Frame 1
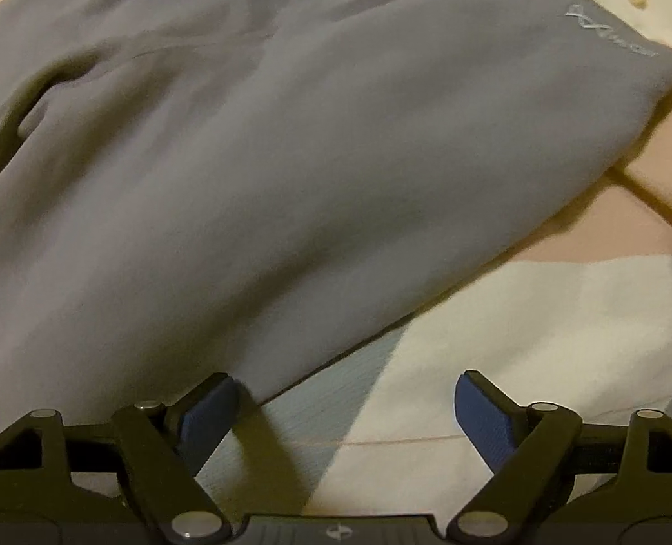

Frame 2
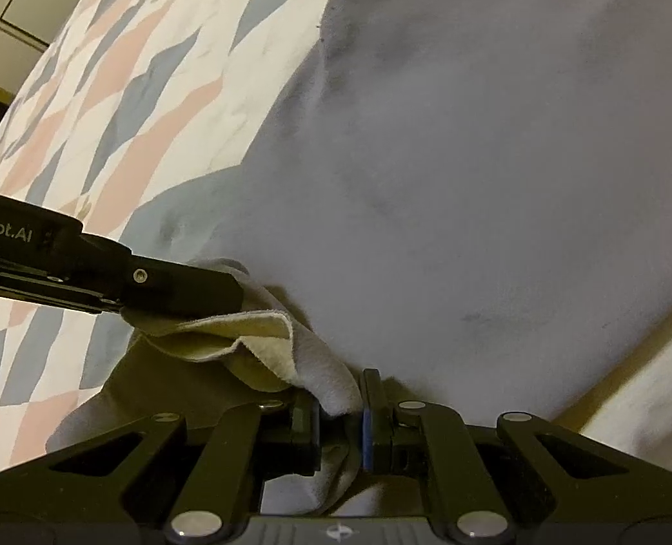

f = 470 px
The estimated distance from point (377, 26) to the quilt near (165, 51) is 35.2 centimetres.
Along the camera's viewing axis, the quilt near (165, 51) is 46.4 centimetres out.
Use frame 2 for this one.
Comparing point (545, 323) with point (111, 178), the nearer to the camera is point (545, 323).
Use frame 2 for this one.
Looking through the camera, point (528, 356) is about 13.9 centimetres away.
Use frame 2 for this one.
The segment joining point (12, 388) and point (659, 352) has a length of 58.6 centimetres.
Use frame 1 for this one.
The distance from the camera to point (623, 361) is 15.0 centimetres.
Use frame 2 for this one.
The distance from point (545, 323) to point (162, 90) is 41.3 centimetres.
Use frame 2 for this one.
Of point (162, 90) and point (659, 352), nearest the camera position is point (659, 352).
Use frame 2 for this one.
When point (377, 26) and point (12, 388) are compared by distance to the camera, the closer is point (377, 26).
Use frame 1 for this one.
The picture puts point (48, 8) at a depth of 24.8 centimetres.
